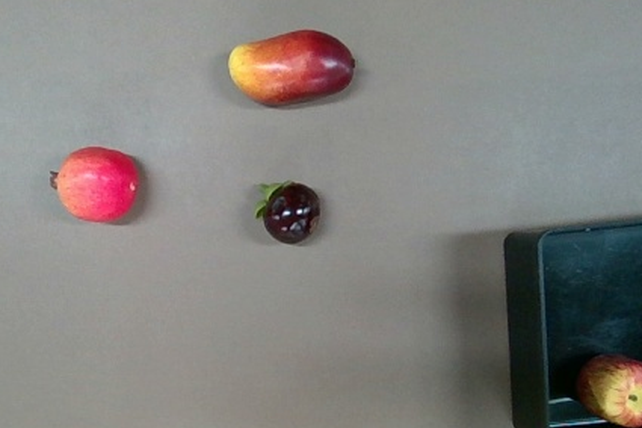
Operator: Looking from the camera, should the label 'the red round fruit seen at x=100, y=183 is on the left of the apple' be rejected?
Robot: no
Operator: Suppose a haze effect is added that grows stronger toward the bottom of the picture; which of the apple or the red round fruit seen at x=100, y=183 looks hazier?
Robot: the apple
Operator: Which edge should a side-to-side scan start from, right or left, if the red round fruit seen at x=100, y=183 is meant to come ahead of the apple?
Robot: left
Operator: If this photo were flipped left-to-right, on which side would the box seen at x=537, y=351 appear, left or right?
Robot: left
